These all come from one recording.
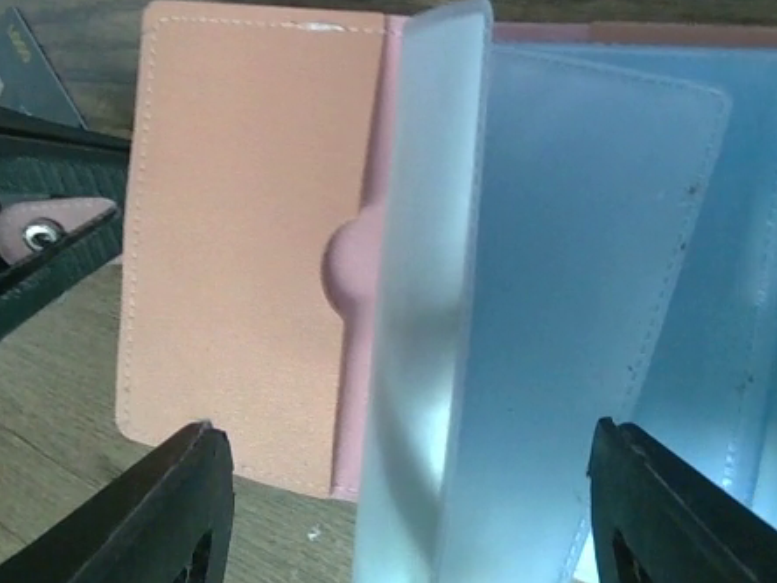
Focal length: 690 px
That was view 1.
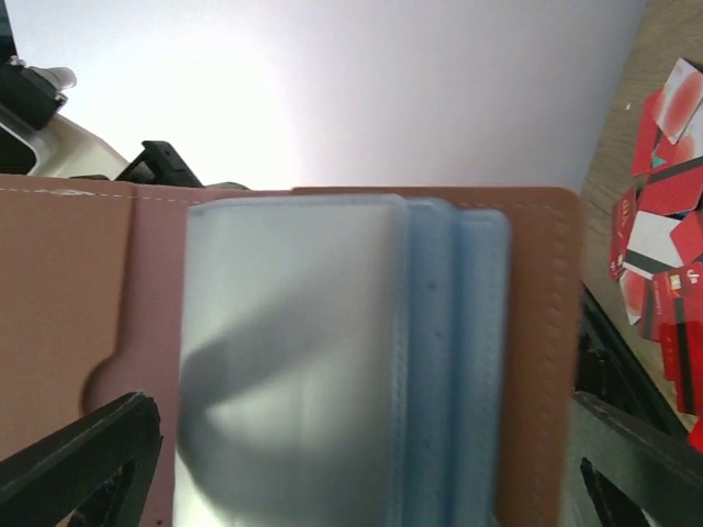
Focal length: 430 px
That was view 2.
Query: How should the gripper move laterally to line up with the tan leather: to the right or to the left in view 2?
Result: Right
